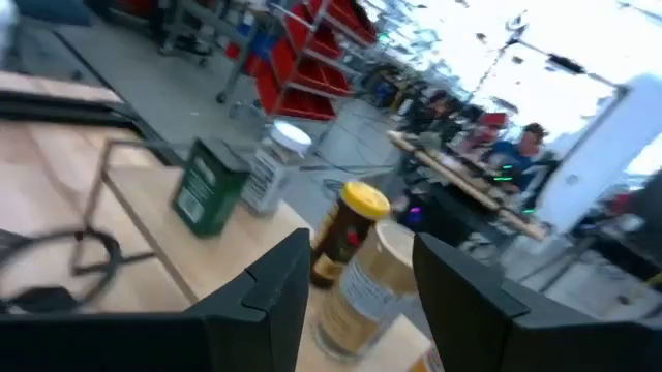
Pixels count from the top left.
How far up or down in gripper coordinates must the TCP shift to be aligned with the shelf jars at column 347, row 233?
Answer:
Go 9.4 centimetres down.
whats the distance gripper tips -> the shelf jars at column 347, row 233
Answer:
It's 20.7 centimetres.
